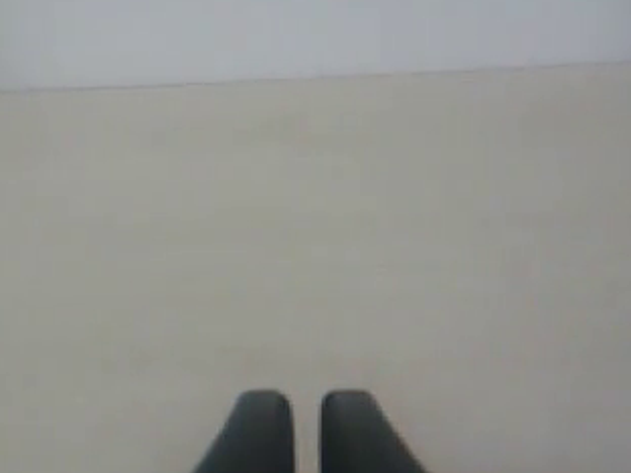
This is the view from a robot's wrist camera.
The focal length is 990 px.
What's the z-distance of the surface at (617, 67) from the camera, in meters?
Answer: 0.618 m
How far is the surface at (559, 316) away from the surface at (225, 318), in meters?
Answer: 0.139 m
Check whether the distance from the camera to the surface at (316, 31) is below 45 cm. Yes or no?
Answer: no
